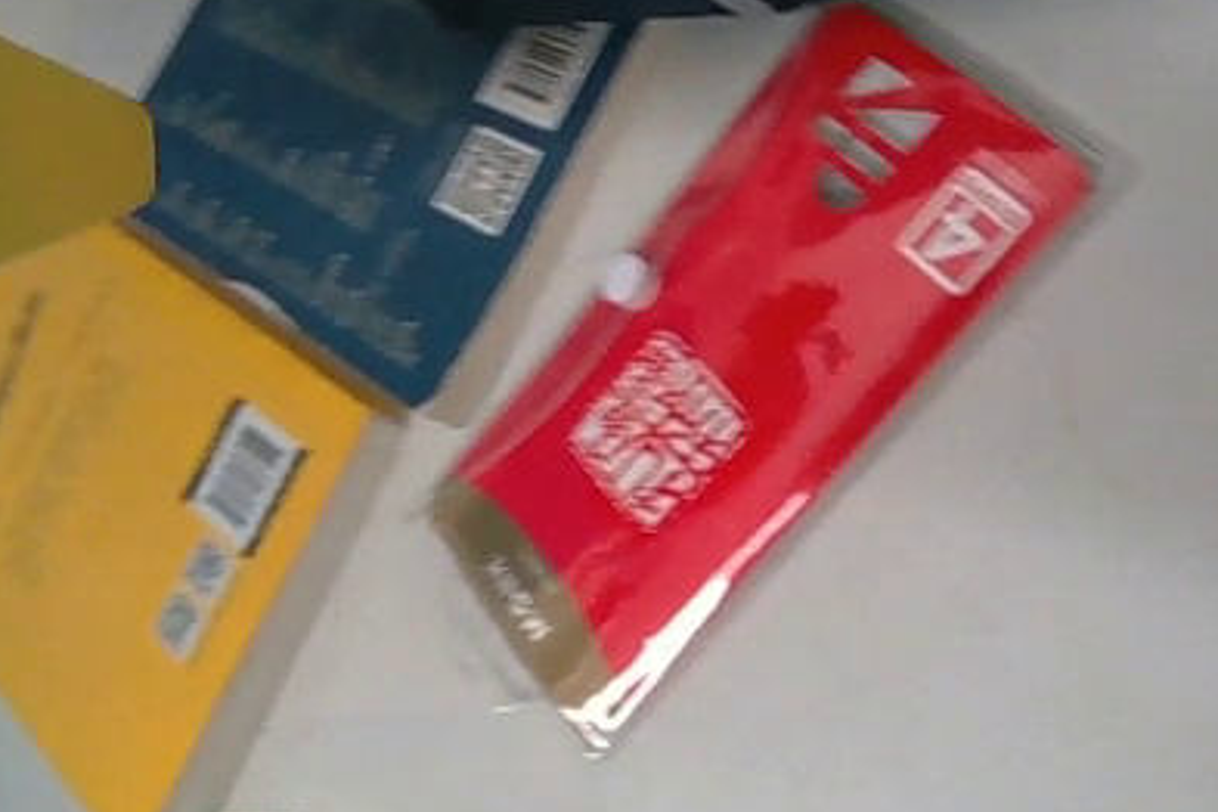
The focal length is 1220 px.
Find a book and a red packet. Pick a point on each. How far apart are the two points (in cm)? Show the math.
Book: pixel (119, 494), depth ≈ 36.6 cm
Red packet: pixel (872, 203), depth ≈ 26.0 cm
Difference across the image ≈ 22.0 cm
Depth difference = 36.6 - 26.0 = 10.6 cm
Straight-line distance = √(difference across the image² + depth difference²) = √(22.0² + 10.6²) = 24.4 cm
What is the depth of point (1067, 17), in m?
0.253
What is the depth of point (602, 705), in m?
0.279
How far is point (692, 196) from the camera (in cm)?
28.6
